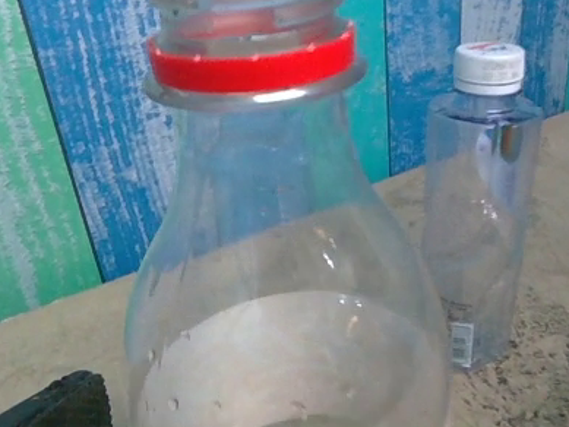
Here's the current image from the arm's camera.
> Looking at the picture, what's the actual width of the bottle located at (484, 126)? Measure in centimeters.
5.2 cm
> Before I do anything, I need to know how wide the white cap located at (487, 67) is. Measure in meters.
0.031 m
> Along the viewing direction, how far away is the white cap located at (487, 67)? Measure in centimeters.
25.5 cm
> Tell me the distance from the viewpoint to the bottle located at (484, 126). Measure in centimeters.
26.1 cm
